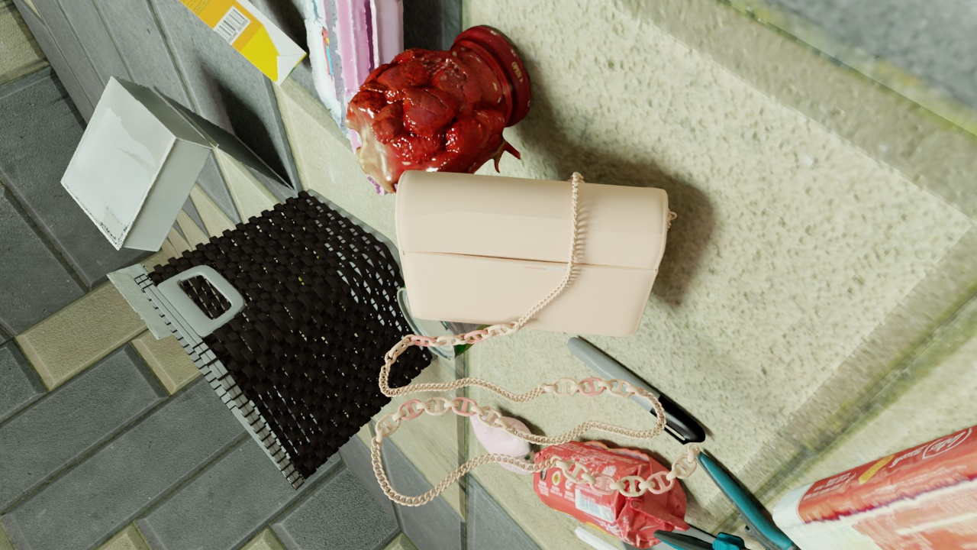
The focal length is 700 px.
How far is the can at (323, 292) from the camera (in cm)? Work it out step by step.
Edges: (318, 259), (318, 321)
Actual size: about 9.8 cm
Size in the image = 321 - 259 = 62 px
Distance from the camera = focal length * actual size / size in the image = 700 * 9.8 / 62 = 110.6 cm
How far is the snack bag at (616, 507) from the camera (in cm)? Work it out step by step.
Edges: (534, 457), (689, 528)
Actual size: about 16.3 cm
Size in the image = sqrt((689 - 534)^2 + (528 - 457)^2) = 170 px
Distance from the camera = focal length * actual size / size in the image = 700 * 16.3 / 170 = 67.1 cm
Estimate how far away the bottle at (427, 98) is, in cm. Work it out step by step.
Edges: (347, 127), (525, 66)
Actual size: about 12.2 cm
Size in the image = sqrt((525 - 347)^2 + (127 - 66)^2) = 188 px
Distance from the camera = focal length * actual size / size in the image = 700 * 12.2 / 188 = 45.4 cm
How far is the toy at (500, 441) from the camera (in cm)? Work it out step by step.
Edges: (474, 432), (530, 432)
Actual size: about 6.8 cm
Size in the image = 530 - 474 = 56 px
Distance from the camera = focal length * actual size / size in the image = 700 * 6.8 / 56 = 85.0 cm
